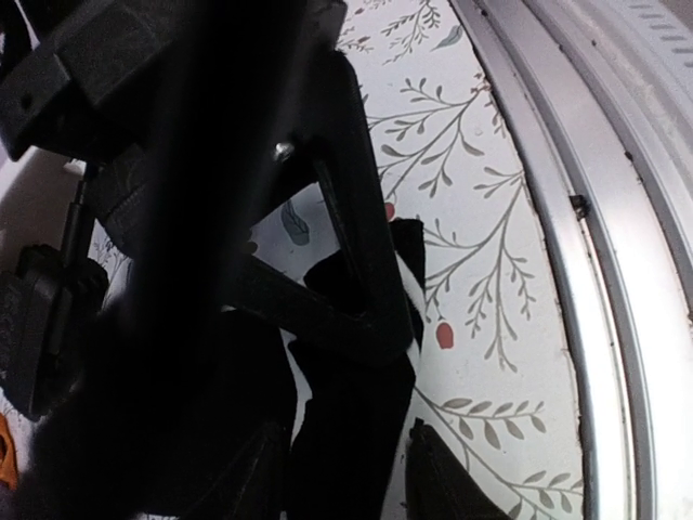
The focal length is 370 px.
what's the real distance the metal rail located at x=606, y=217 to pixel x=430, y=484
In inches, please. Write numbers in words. four inches
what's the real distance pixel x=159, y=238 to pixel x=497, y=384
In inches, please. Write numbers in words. four inches
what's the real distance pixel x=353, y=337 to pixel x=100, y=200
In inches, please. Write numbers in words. three inches
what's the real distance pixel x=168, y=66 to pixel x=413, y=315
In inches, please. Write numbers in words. four inches
